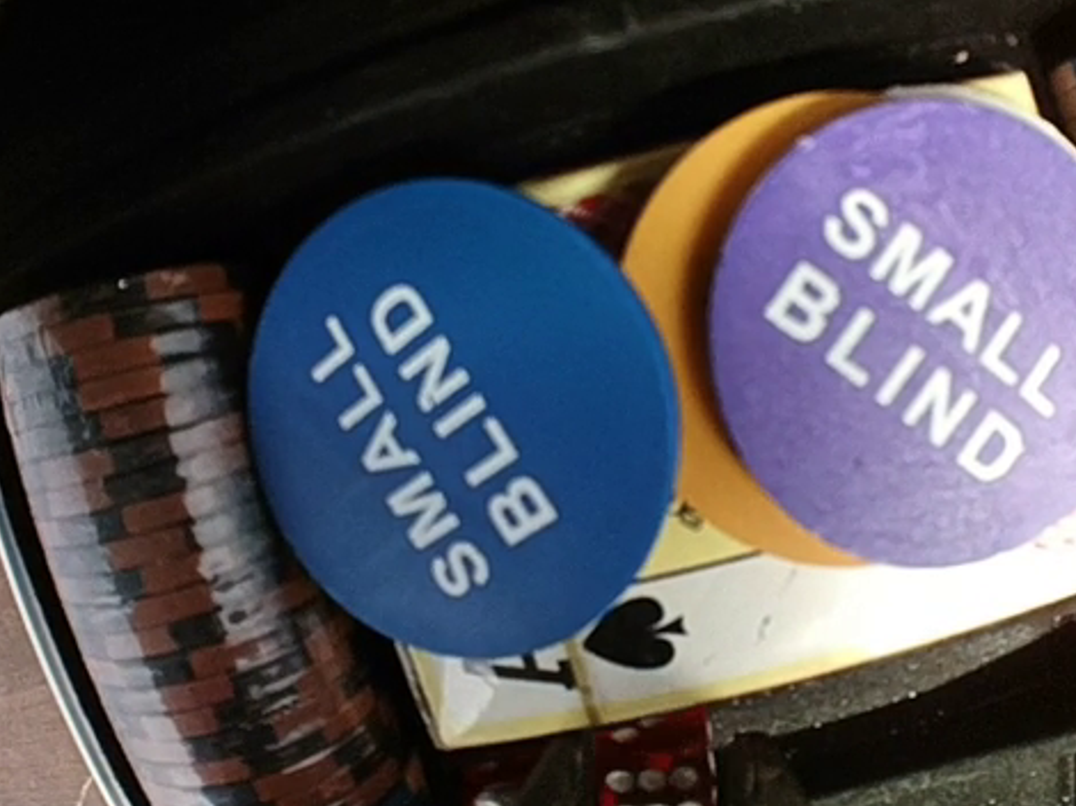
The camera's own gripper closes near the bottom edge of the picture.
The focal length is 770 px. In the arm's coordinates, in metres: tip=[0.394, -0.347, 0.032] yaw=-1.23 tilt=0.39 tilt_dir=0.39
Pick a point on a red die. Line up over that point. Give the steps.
Red die: at (655, 763)
Where the gripper would land: (659, 768)
Gap right in the picture ≈ -0.001 m
Gap up in the picture ≈ 0.001 m
Picture right, in the arm's axes = (cos(yaw), sin(yaw)) = (cos(-1.23), sin(-1.23)) = (0.334, -0.942)
Picture up, in the arm's axes = (-sin(yaw), cos(yaw)) = (0.942, 0.334)
Move = gap right · picture right + gap up · picture up = -0.001 · (0.334, -0.942) + 0.001 · (0.942, 0.334) = (0.001, 0.001) m
New position = tip + move = (0.394, -0.347) + (0.001, 0.001) = (0.395, -0.346) m
Length of the move = √(0.001² + 0.001²) = 0.001 m
Lined up to begin with (within 0.02 m)? 0.001 < 0.02, so yes
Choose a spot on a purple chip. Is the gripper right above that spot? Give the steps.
Purple chip: at (930, 305)
Where the gripper would land: (659, 768)
Gap right in the picture ≈ 0.025 m
Gap up in the picture ≈ 0.060 m
Picture right, in the arm's axes = (cos(yaw), sin(yaw)) = (cos(-1.23), sin(-1.23)) = (0.334, -0.942)
Picture up, in the arm's axes = (-sin(yaw), cos(yaw)) = (0.942, 0.334)
Move = gap right · picture right + gap up · picture up = 0.025 · (0.334, -0.942) + 0.060 · (0.942, 0.334) = (0.065, -0.004) m
New position = tip + move = (0.394, -0.347) + (0.065, -0.004) = (0.459, -0.351) m
Length of the move = √(0.065² + (-0.004)²) = 0.065 m
Lined up (within 0.02 m)? 0.065 ≥ 0.02, so no
